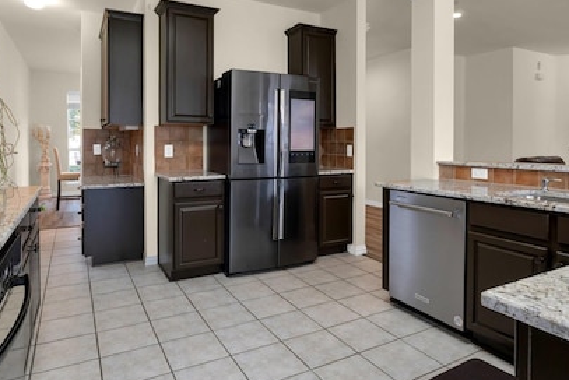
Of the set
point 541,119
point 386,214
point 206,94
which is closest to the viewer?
point 386,214

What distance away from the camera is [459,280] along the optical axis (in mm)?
2487

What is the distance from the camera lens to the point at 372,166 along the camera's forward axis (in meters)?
7.60

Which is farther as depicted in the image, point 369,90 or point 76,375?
point 369,90

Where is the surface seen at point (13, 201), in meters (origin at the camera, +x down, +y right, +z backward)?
(0.06, -1.41, -2.10)

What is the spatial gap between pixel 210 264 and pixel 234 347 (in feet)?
4.12

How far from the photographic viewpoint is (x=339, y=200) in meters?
4.21

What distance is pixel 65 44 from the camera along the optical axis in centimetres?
603

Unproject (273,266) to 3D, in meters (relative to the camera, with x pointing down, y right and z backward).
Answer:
(0.69, -0.10, -3.78)

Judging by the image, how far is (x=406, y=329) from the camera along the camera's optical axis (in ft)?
8.71

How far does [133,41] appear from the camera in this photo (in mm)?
3874

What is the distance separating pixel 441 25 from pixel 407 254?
1807 mm

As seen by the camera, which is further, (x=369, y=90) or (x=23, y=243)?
(x=369, y=90)

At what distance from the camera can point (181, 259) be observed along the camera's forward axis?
11.3 feet

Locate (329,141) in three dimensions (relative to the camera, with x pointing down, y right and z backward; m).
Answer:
(-0.57, 0.52, -4.64)

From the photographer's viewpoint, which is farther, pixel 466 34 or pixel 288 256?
pixel 466 34

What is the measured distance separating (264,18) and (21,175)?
16.4ft

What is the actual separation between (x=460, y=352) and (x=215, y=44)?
11.1ft

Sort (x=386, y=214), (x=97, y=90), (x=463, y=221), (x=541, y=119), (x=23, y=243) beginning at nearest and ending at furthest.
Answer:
(x=23, y=243)
(x=463, y=221)
(x=386, y=214)
(x=97, y=90)
(x=541, y=119)

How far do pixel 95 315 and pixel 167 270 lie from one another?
84 centimetres

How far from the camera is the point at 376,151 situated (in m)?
7.49

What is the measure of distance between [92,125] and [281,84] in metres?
2.66

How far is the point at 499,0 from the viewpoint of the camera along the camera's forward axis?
424 cm
